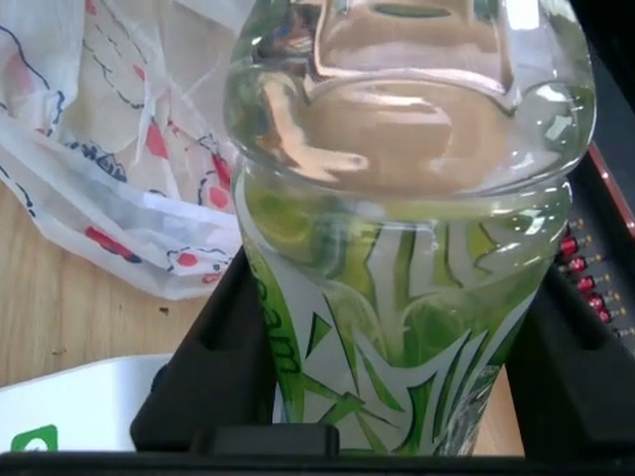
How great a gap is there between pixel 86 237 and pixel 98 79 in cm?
12.1

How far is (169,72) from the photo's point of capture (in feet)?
1.143

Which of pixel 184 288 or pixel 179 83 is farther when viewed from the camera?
pixel 179 83

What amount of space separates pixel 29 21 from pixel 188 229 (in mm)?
134

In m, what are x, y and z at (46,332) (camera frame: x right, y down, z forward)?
(-0.111, 0.039, 0.188)

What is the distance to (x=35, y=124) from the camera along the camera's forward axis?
8.56 inches

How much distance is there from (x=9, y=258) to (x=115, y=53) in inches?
6.77

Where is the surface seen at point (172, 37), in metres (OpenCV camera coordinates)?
(-0.118, -0.165, 0.362)

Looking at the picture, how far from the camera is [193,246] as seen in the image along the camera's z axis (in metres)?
0.251

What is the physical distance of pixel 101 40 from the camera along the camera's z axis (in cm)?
28.8

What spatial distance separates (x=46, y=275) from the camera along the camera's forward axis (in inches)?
7.77

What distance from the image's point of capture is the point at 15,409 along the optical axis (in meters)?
0.145

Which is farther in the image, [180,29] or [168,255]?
[180,29]

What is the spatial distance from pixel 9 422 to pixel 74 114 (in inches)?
6.46

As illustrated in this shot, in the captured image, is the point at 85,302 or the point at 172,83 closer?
the point at 85,302

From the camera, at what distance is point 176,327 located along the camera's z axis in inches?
9.95

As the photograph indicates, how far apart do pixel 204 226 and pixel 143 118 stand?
97 mm

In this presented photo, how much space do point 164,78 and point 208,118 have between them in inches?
1.88

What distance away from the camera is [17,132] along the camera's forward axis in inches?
7.66

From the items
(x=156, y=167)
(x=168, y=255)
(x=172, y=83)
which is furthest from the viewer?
(x=172, y=83)

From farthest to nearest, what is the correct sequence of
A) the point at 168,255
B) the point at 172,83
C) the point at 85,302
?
the point at 172,83
the point at 168,255
the point at 85,302

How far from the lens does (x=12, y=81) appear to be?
216 millimetres

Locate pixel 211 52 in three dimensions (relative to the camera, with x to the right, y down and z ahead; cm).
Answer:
(-9.5, -16.7, 39.3)
